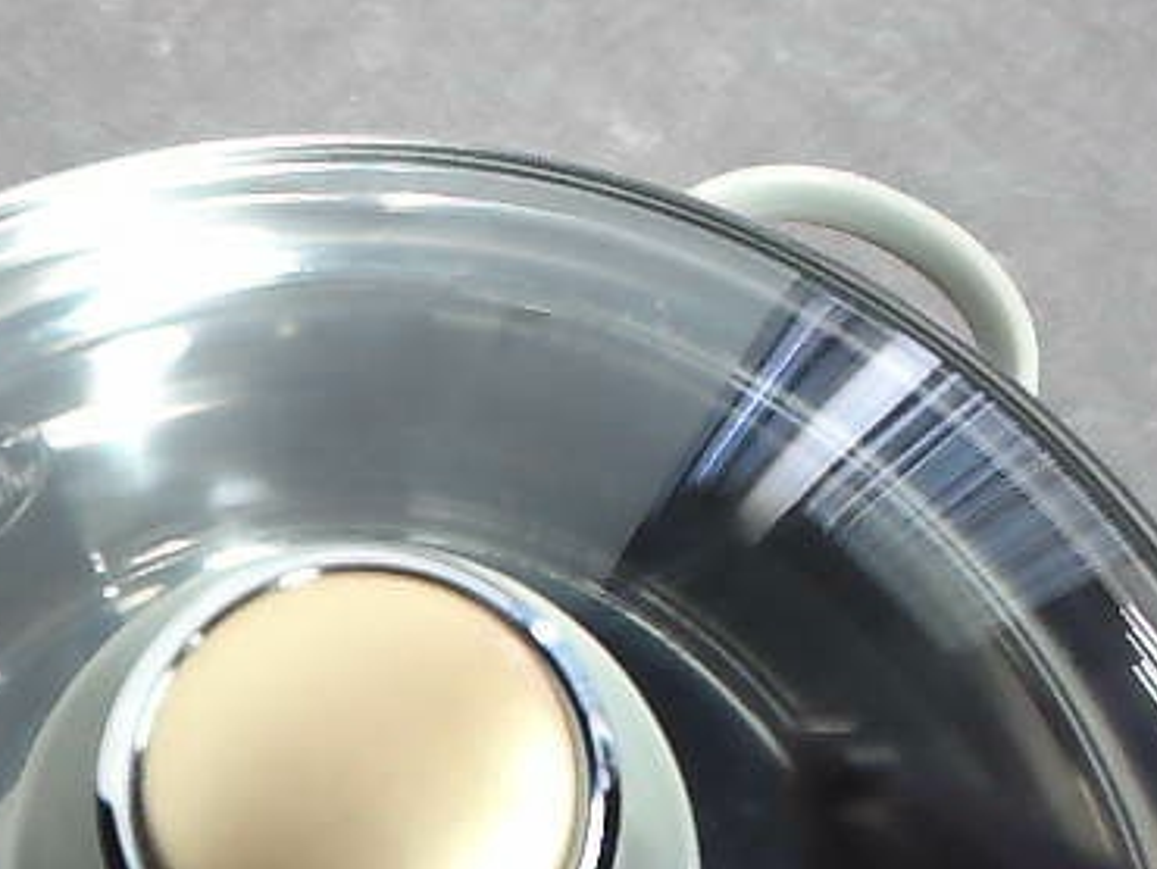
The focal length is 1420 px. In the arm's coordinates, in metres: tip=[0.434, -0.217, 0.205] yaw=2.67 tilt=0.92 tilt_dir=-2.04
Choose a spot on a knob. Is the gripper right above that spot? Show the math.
Knob: pixel (361, 820)
Going straight down, the gripper lands at: (372, 760)
Offset right in the image ≈ -0.001 m
Offset up in the image ≈ -0.007 m
Image right, in the arm's axes = (cos(yaw), sin(yaw)) = (cos(2.67), sin(2.67)) = (-0.891, 0.454)
Image up, in the arm's axes = (-sin(yaw), cos(yaw)) = (-0.454, -0.891)
Move = offset right × image right + offset up × image up = -0.001 × (-0.891, 0.454) + (-0.007) × (-0.454, -0.891) = (0.004, 0.006) m
New position = tip + move = (0.434, -0.217) + (0.004, 0.006) = (0.438, -0.211) m
Distance to move = √(0.004² + 0.006²) = 0.007 m
Lined up (within 0.02 m)? 0.007 < 0.02, so yes
